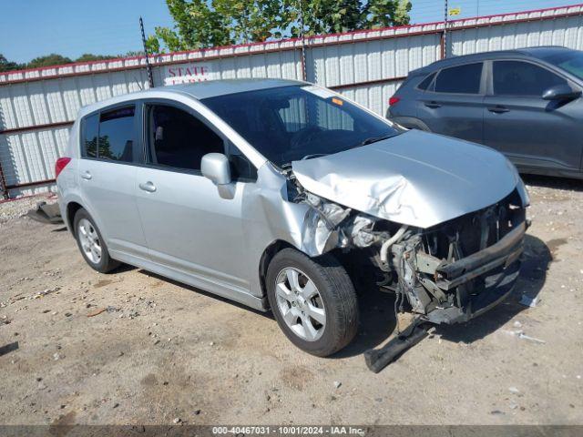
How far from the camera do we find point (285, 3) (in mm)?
14602

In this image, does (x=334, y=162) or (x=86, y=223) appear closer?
(x=334, y=162)

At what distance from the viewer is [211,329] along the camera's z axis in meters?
4.34

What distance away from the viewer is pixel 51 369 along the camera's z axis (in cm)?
404

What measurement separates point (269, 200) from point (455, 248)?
1.24 metres

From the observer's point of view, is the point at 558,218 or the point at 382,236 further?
the point at 558,218

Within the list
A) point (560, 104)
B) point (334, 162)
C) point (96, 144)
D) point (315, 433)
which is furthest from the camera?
point (560, 104)

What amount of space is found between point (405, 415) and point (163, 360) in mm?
1839

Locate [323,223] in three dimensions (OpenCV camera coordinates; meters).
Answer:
(0.20, 0.03, 3.37)

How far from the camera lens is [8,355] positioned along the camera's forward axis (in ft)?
14.2

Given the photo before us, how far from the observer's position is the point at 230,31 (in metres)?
15.3

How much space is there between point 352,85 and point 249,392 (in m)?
8.85

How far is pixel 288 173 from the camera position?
12.1 ft

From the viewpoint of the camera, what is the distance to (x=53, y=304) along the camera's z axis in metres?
5.24

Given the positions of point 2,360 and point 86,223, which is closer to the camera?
point 2,360

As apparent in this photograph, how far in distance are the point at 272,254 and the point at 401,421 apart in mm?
1402

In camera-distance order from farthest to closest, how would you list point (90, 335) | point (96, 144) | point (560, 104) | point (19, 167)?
point (19, 167)
point (560, 104)
point (96, 144)
point (90, 335)

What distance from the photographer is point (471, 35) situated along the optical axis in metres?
11.6

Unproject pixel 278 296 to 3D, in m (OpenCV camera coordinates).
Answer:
(-0.09, 0.55, 3.77)

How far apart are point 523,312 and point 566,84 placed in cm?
365

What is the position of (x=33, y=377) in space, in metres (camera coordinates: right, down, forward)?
(-1.92, 1.18, 3.96)

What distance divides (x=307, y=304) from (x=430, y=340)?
96cm

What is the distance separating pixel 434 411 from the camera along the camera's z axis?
309 centimetres
